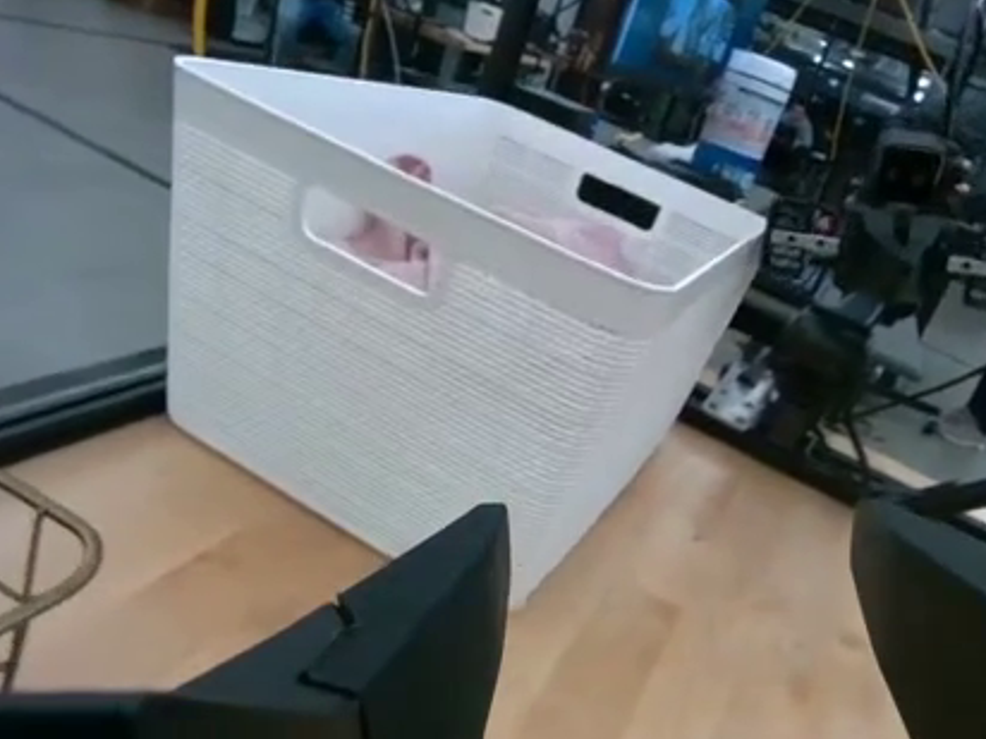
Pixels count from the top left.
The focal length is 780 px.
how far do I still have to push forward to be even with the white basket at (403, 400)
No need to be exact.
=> Close to 277 millimetres.
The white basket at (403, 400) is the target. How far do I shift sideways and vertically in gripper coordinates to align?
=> In the end effector's frame, pointing the fingers straight at the white basket at (403, 400) calls for a shift of 115 millimetres left and 85 millimetres down.
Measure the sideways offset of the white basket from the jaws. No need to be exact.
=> 115 millimetres left to line up with the white basket.
